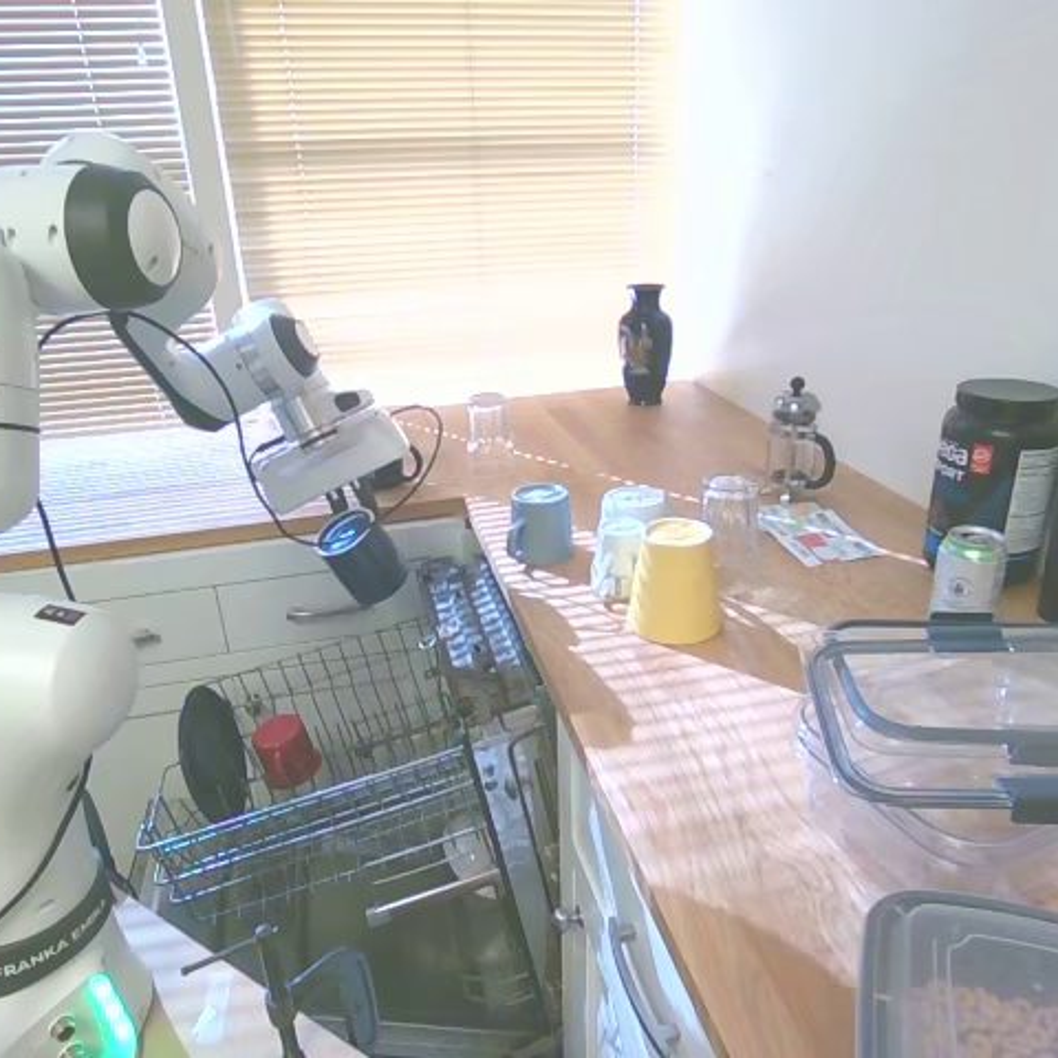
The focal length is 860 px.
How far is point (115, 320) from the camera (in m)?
0.84
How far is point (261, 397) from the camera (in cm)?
102.2
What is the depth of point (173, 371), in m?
0.93
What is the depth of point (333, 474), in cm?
112.2
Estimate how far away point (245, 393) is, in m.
1.01
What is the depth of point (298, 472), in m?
1.12
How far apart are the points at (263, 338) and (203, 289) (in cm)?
18.2
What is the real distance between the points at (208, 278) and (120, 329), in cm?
11.7
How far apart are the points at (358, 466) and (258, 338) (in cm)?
21.1
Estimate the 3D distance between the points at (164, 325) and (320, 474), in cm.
32.8
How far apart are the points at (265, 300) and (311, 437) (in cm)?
17.9
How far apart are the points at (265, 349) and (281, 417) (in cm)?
12.8
